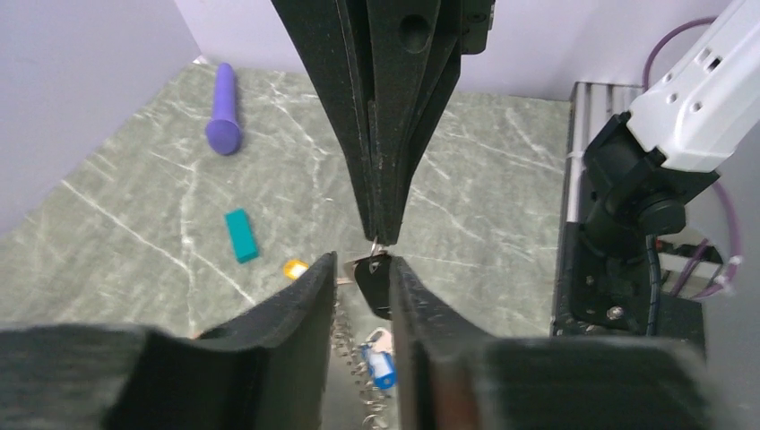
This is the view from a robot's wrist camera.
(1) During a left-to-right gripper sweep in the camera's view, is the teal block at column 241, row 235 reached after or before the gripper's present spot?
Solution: before
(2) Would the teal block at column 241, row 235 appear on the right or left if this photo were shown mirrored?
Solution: right
